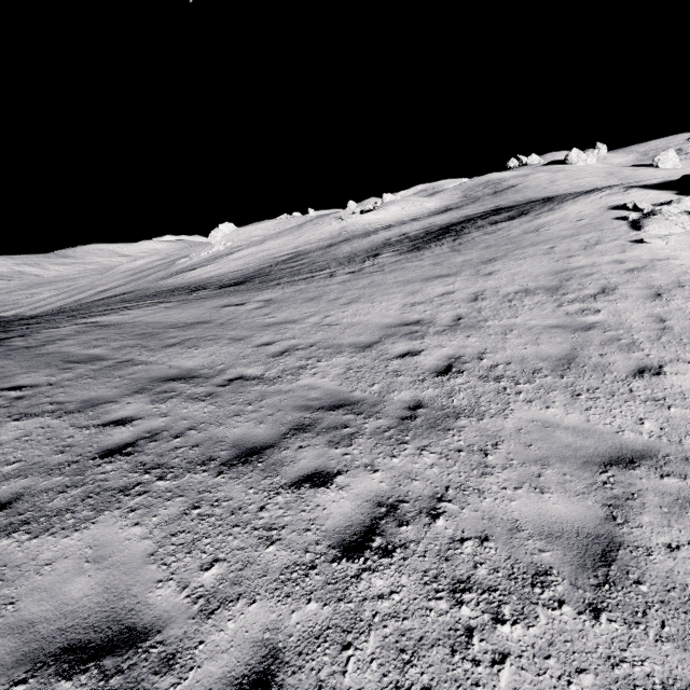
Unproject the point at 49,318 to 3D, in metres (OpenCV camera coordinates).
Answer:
(-16.93, -1.51, 19.73)

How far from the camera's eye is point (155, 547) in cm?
359

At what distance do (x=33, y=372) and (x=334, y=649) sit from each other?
10.4 meters

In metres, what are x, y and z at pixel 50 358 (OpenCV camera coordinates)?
(-8.97, 0.41, 10.49)

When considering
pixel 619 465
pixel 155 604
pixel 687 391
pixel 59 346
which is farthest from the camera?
pixel 59 346

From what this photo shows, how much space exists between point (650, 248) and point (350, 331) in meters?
10.1

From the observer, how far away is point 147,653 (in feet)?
8.87

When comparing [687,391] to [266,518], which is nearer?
[266,518]

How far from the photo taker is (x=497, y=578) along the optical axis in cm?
309

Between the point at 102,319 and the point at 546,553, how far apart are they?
1970 centimetres

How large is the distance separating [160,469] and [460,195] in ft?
192

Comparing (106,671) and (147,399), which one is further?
(147,399)

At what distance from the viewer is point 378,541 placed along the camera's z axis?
138 inches

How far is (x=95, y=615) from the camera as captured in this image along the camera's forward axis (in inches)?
118

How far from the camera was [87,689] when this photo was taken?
8.26 feet

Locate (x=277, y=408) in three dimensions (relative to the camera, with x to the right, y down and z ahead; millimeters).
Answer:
(-1225, 1147, 6273)

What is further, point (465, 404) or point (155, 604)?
point (465, 404)

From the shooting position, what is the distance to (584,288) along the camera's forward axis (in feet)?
30.7

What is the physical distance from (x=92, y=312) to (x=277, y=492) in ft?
71.0

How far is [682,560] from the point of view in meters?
3.11

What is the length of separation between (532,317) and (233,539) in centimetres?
802

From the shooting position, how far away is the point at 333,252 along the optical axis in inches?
1156

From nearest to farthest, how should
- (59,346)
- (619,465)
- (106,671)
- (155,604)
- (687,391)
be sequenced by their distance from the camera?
(106,671) < (155,604) < (619,465) < (687,391) < (59,346)
